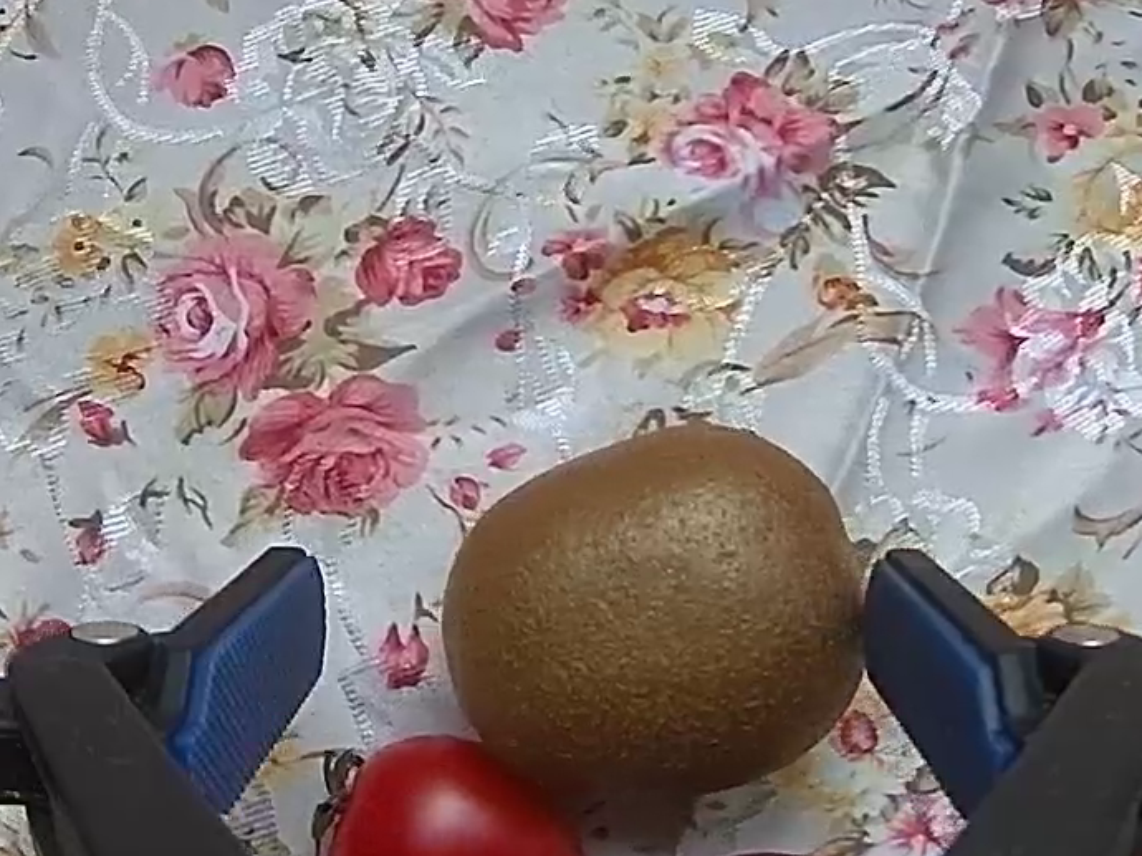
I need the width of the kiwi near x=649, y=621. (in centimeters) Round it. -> I'd put it at 6 centimeters.
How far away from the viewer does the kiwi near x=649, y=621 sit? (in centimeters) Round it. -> It's roughly 15 centimeters from the lens.
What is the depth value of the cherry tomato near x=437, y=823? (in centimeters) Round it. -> The cherry tomato near x=437, y=823 sits about 15 centimeters away.
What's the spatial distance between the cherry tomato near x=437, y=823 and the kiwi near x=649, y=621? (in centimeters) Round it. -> 4 centimeters
